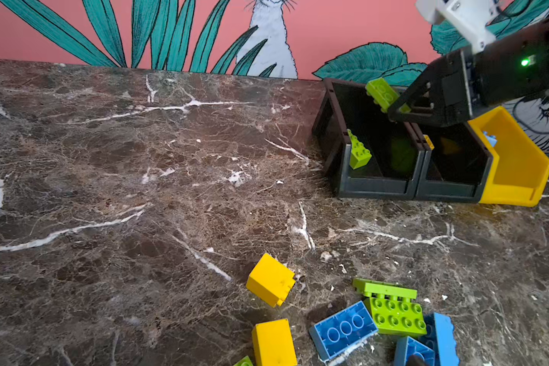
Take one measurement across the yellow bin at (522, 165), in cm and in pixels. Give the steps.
Actual size ≈ 17.2 cm
Opposite edges: (505, 109), (519, 205)
Apparent size = √((519 − 505)² + (205 − 109)²) = 97 px
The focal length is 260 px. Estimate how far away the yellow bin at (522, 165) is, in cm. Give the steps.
Depth = focal length × actual size ÷ apparent size = 260 × 17.2 ÷ 97 = 46.1 cm
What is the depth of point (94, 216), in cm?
29.7
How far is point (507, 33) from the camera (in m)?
0.620
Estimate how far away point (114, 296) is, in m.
0.258
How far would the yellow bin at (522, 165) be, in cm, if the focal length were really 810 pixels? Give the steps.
Depth = focal length × actual size ÷ apparent size = 810 × 17.2 ÷ 97 = 143.6 cm
